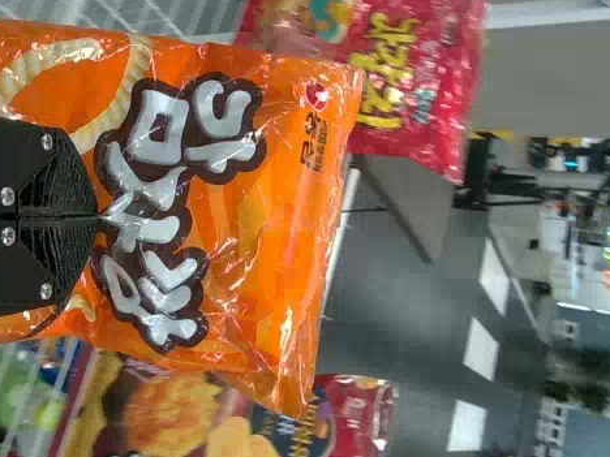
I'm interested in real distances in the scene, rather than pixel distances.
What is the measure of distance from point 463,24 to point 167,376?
14.90 inches

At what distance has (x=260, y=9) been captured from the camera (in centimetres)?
47.2

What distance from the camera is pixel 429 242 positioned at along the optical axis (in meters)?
1.567

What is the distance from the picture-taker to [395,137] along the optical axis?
0.414 meters

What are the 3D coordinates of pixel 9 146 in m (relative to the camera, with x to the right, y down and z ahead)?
(-0.074, -0.021, 0.123)

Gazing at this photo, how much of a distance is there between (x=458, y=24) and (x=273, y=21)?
0.526 feet

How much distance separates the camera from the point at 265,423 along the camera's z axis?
0.374m

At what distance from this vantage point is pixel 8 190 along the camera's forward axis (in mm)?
124

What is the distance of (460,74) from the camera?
0.432m

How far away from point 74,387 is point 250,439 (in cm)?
14.1

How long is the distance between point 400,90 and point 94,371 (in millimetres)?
326

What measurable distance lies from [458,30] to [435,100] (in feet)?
0.247

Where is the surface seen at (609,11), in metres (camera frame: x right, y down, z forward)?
(0.251, -0.181, 0.434)

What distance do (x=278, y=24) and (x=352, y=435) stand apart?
344mm

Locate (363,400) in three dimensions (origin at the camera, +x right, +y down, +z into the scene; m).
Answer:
(0.044, 0.133, 0.403)

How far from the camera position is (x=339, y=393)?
39.9cm

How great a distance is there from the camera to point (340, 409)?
15.57 inches

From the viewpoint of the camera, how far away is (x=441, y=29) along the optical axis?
44.4 cm
